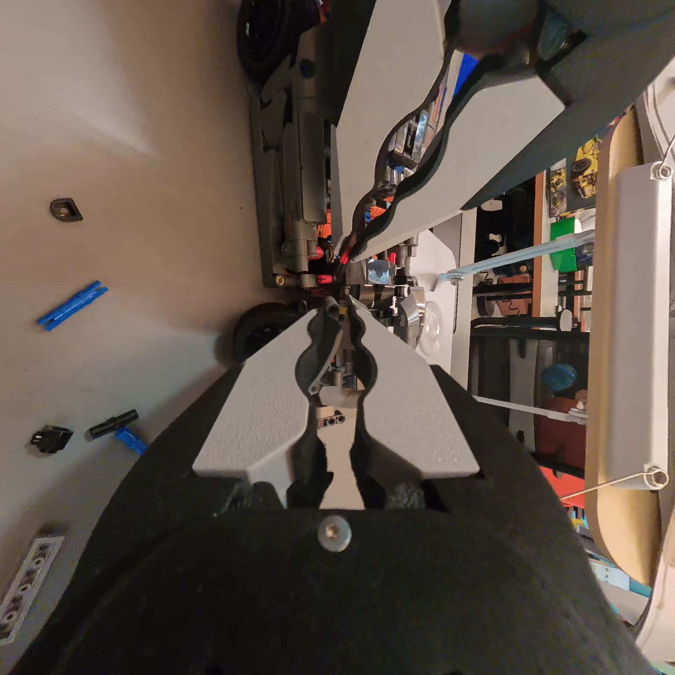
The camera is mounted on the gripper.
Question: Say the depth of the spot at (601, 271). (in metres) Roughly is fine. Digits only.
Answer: 0.20

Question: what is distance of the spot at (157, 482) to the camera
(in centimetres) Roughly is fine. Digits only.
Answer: 6

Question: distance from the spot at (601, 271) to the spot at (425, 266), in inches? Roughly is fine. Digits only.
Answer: 6

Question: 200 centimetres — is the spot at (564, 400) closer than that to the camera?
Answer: Yes

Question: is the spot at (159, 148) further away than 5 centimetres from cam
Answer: Yes

